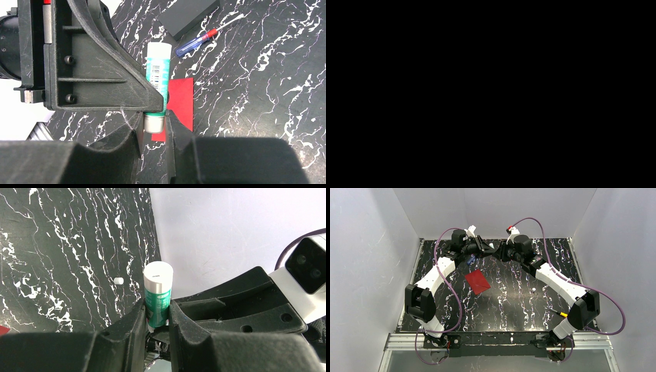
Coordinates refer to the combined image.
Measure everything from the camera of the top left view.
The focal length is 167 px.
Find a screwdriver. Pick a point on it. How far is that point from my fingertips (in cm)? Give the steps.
Where the fingertips would meet: pixel (154, 113), depth ≈ 14.9 cm
Screwdriver: pixel (200, 39), depth ≈ 44.2 cm
Ahead = object depth − fingertip depth = 44.2 − 14.9 = 29.3 cm
Right of the fingertips ≈ 10.7 cm
Down from the fingertips ≈ -16.2 cm
Total distance = √(ahead² + right² + down²) = √(29.3² + 10.7² + (-16.2)²) = 35.1 cm
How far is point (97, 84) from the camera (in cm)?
13.2
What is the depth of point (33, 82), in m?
0.122
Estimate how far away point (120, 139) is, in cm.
8.0
